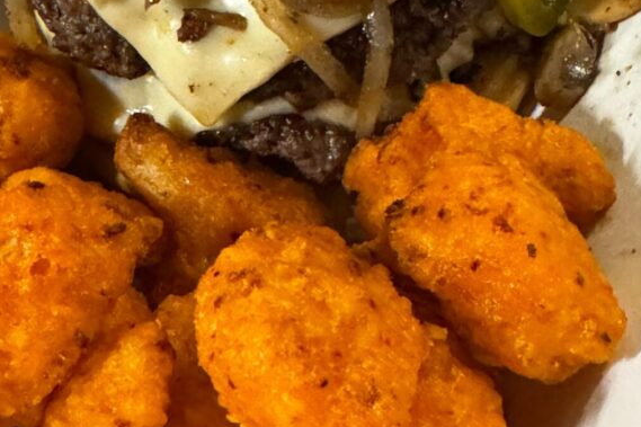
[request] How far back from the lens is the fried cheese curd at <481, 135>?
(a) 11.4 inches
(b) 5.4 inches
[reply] a
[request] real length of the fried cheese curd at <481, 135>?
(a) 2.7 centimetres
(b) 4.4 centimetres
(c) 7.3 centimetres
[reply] b
